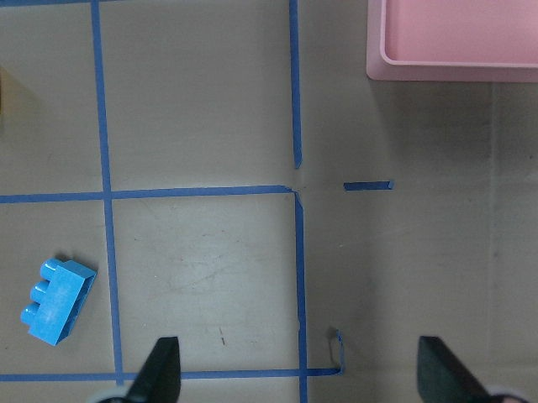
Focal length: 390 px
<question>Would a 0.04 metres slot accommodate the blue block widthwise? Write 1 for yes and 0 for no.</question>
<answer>0</answer>
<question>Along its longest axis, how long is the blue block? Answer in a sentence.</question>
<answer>The actual length of the blue block is close to 0.100 metres.</answer>
